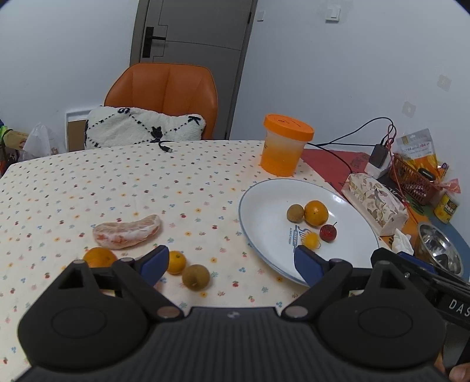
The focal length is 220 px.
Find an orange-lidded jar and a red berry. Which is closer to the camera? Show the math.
Orange-lidded jar: pixel (283, 145), depth ~ 39.5 cm
Red berry: pixel (328, 232), depth ~ 28.4 cm
Depths: 28.4 < 39.5
Answer: red berry
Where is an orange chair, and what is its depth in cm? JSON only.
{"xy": [164, 96], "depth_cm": 81.0}
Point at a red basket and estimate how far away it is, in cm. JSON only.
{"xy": [411, 176], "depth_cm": 52.7}
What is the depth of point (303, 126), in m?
0.402
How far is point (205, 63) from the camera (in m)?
1.424
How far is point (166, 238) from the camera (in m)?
0.254
